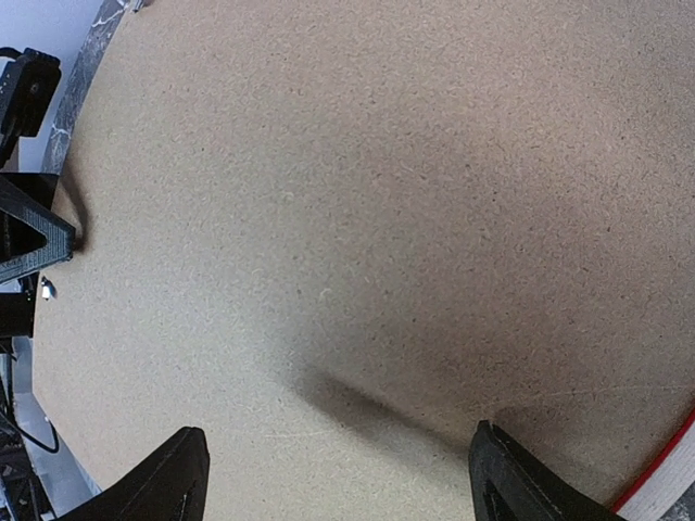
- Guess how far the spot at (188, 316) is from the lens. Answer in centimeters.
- 16.5 centimeters.
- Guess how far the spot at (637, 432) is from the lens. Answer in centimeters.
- 8.1 centimeters.
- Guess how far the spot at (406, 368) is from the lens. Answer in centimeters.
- 11.8 centimeters.
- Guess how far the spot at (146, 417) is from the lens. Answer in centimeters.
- 16.7 centimeters.
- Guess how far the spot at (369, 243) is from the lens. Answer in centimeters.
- 12.8 centimeters.
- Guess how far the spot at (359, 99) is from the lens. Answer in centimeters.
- 12.9 centimeters.
